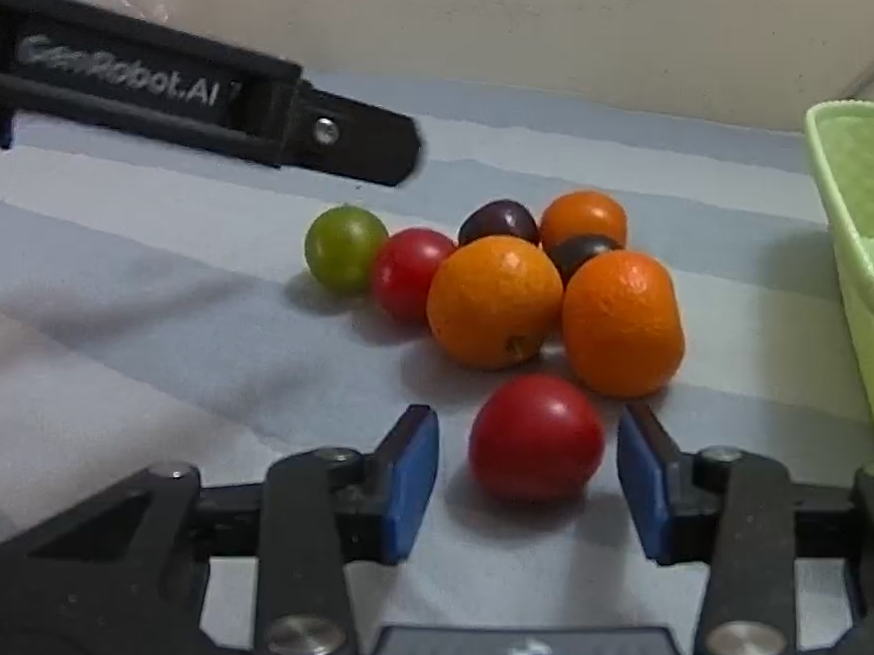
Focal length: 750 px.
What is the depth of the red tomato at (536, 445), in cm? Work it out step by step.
Physical span ~ 2.9 cm
Endpoints: (536, 374), (536, 504)
Span in the image = 504 - 374 = 130 px
Distance from the camera = focal length * physical span / span in the image = 750 * 2.9 / 130 = 16.7 cm
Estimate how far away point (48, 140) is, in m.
0.367
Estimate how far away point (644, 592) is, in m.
0.140
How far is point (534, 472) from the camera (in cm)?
15.4
